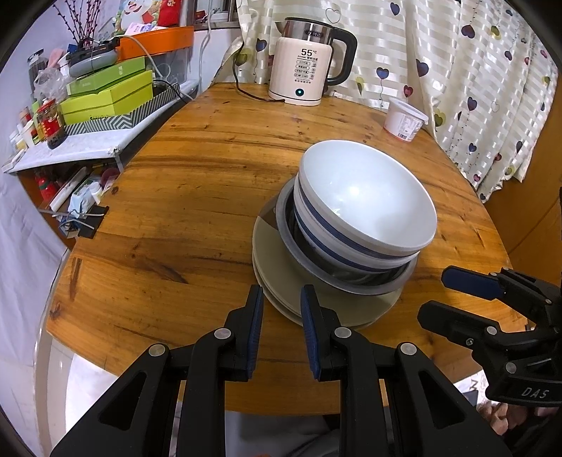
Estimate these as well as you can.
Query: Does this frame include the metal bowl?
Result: Yep.
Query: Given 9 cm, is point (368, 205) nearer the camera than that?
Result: Nope.
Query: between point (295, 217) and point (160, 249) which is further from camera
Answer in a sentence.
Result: Point (160, 249) is the more distant one.
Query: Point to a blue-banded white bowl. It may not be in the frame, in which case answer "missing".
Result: (316, 229)
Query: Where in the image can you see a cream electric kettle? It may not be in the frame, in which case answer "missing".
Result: (306, 66)
